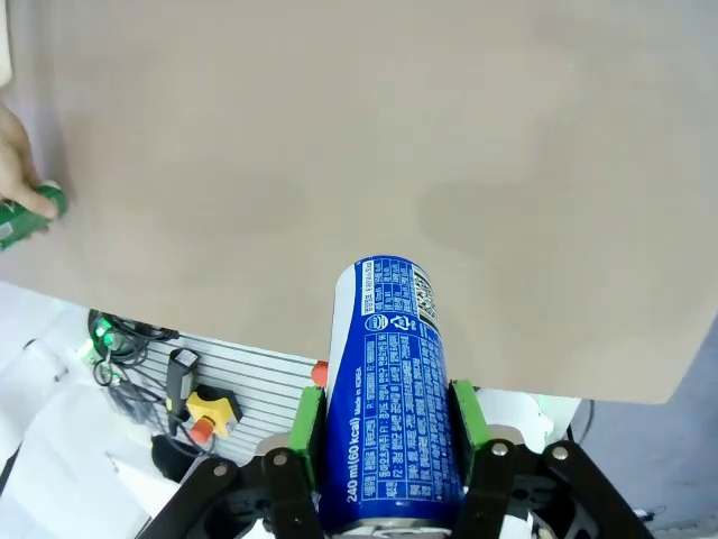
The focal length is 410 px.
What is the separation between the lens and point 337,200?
328mm

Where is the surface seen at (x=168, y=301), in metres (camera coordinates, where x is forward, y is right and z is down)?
(0.450, -0.228, 0.027)

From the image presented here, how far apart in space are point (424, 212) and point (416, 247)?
1.26 inches

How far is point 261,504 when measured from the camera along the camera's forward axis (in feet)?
0.335

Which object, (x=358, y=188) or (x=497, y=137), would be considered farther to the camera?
(x=358, y=188)

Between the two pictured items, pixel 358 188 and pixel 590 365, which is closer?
pixel 358 188

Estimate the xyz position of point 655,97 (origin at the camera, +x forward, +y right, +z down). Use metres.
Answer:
(0.217, 0.217, -0.133)

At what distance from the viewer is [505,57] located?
0.780 feet

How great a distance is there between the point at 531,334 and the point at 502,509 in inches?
11.44

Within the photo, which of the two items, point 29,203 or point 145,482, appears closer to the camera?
point 29,203

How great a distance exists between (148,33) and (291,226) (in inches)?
9.02

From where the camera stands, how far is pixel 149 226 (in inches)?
15.65

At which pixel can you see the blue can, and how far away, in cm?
(387, 383), 14.1 cm

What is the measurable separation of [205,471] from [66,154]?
0.459 m

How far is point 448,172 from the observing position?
293mm

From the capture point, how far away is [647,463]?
1.468 metres

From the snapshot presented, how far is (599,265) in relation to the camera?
0.297 m

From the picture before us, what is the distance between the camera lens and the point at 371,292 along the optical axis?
18.3 centimetres
